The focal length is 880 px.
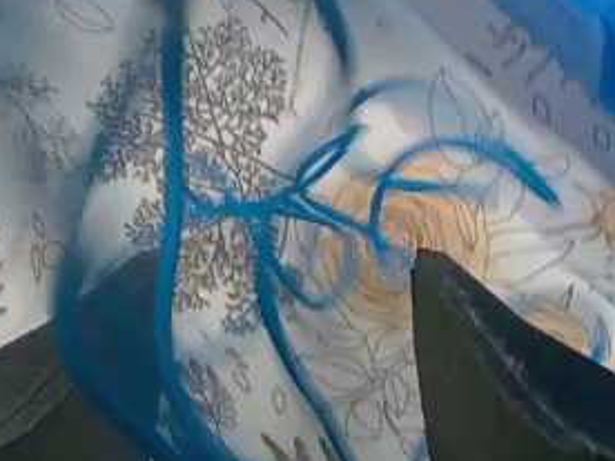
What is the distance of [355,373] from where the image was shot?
208 mm

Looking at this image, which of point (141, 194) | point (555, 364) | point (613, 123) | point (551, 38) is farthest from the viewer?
point (141, 194)

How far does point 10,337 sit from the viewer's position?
0.750 feet

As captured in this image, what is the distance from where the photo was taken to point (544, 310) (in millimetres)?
201

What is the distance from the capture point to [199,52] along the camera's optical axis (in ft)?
0.76

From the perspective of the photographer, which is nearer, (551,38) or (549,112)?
(551,38)

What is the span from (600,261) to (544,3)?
0.211ft

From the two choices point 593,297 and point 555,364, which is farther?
point 593,297

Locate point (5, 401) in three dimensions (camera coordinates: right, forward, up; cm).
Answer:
(-2.9, 8.4, -1.6)

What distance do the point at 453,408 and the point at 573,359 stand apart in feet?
0.07

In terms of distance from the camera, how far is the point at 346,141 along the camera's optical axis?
219mm

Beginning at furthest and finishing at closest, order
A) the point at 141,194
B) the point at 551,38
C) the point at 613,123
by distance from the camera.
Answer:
the point at 141,194 → the point at 613,123 → the point at 551,38

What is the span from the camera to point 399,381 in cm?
20.5

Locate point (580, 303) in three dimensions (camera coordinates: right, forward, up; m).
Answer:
(0.061, 0.200, -0.016)

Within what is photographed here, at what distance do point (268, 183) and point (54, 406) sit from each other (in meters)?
0.14

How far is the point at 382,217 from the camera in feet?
0.70

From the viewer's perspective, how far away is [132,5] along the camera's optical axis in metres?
0.24

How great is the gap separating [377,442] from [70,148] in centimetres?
11.1

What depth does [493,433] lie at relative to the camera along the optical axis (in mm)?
89

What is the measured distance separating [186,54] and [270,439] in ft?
0.34

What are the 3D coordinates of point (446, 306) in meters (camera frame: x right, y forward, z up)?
(0.018, 0.117, -0.010)

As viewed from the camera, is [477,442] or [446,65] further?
[446,65]

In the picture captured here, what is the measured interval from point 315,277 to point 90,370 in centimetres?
12.0
